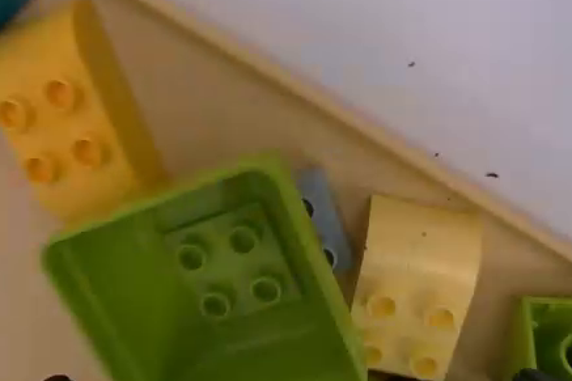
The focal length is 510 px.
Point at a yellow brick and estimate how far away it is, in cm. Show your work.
Location: (54, 87)
Edge pixels: (9, 142), (130, 88)
Apparent span = sqrt((130 - 9)^2 + (142 - 88)^2) = 133 px
Physical span ≈ 3.7 cm
Distance = focal length * physical span / apparent span = 510 * 3.7 / 133 = 14.2 cm
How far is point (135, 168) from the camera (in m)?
0.144
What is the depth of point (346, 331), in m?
0.117
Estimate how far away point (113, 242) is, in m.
0.135
